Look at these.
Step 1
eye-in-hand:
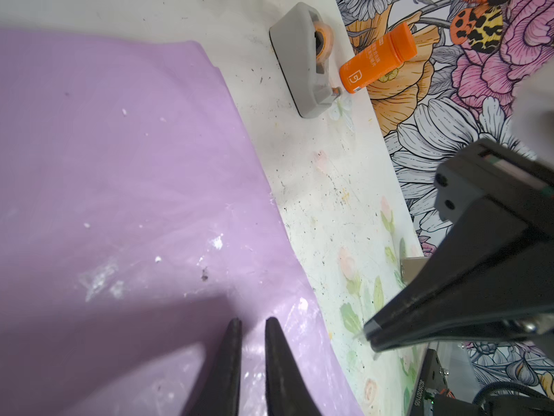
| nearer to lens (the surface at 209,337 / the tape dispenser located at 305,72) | surface at 209,337 |
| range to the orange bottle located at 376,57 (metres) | 0.394 |
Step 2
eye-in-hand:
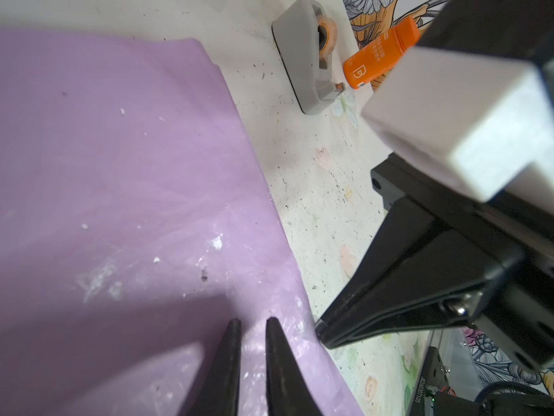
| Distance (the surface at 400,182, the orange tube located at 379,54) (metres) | 0.355 |
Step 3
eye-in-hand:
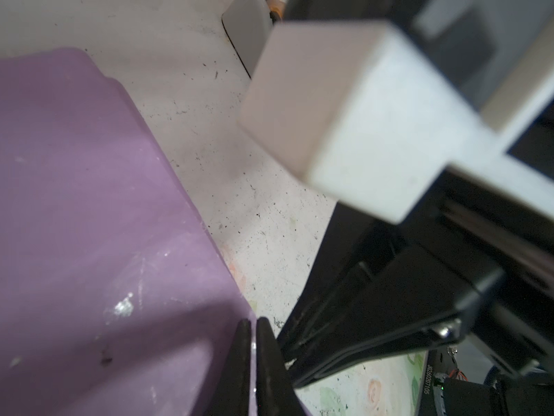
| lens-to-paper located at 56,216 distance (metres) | 0.063 |
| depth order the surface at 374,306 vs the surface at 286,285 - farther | surface at 286,285 |
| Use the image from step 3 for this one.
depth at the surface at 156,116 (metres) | 0.177 |
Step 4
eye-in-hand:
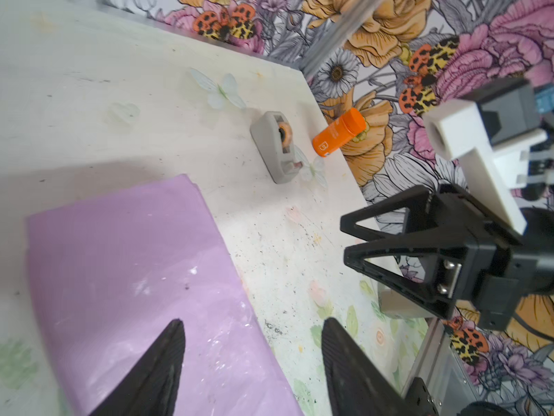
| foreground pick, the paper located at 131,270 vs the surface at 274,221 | paper located at 131,270 |
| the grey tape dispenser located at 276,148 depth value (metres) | 0.410 |
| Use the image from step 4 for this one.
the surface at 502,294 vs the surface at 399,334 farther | surface at 399,334 |
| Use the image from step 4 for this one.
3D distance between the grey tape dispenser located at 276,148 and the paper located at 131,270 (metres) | 0.301 |
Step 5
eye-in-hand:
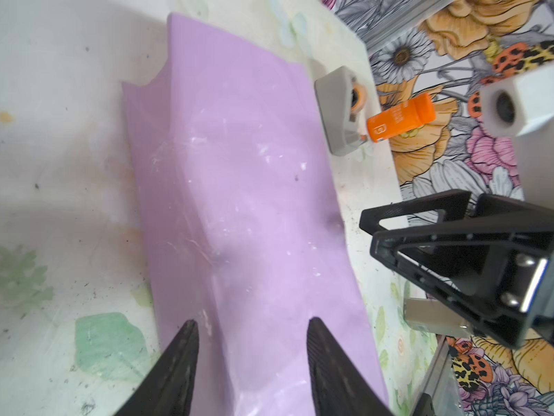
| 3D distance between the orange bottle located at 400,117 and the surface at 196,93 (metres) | 0.461 |
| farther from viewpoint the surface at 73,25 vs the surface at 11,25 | surface at 73,25 |
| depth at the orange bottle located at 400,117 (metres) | 0.469 |
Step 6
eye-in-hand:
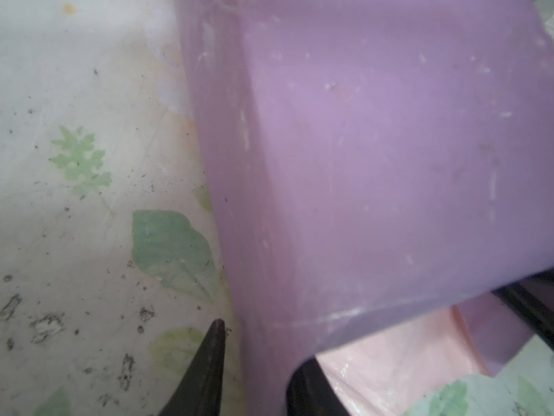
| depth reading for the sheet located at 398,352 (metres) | 0.140 |
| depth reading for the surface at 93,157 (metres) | 0.105 |
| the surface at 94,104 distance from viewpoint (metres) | 0.110 |
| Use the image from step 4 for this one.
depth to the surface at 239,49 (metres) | 0.538 |
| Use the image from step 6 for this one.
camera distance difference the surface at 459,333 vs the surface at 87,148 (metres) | 0.051 |
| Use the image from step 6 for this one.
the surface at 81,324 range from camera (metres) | 0.092 |
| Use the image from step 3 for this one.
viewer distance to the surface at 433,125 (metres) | 0.042 |
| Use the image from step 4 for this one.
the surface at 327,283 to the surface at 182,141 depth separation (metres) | 0.092 |
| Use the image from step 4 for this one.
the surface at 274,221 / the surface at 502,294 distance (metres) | 0.273 |
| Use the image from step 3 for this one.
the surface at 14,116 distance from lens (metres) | 0.060 |
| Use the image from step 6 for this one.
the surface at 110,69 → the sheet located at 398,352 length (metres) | 0.215 |
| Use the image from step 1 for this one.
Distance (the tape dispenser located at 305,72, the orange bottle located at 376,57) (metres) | 0.183 |
